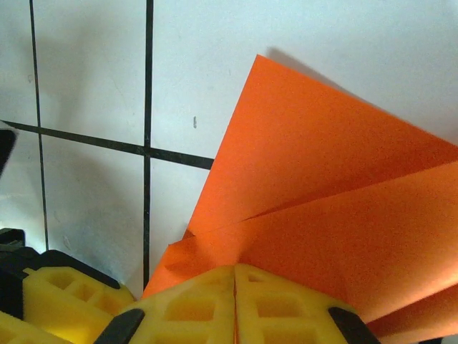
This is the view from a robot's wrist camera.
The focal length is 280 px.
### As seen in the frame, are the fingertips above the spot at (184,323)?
Yes.

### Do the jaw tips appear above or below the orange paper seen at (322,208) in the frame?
Below.

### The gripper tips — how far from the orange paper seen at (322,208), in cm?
Around 4.1 cm.

